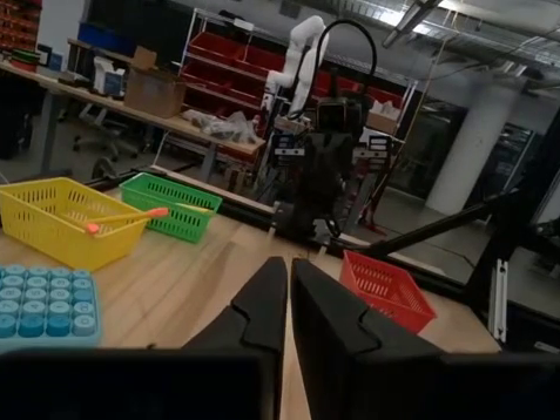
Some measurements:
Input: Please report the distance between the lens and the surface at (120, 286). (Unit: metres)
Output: 0.4 meters
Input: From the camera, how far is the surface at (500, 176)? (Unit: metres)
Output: 5.1 meters
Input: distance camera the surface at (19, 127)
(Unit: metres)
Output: 2.9 meters
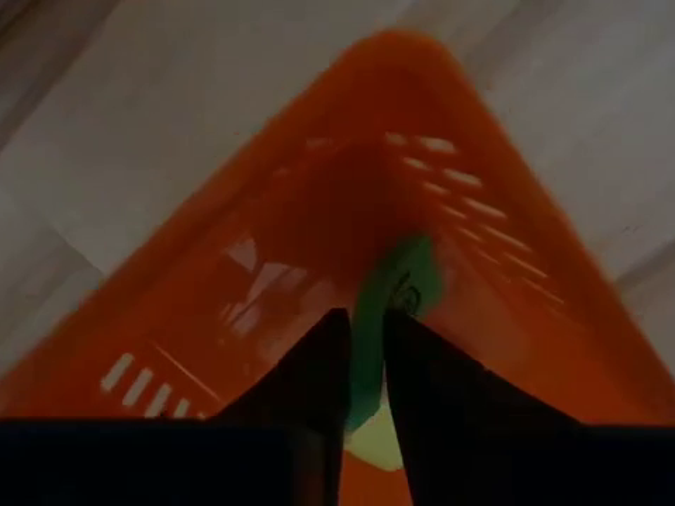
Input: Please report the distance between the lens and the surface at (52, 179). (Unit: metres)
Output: 0.1 meters
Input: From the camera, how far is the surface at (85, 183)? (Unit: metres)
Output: 0.1 meters
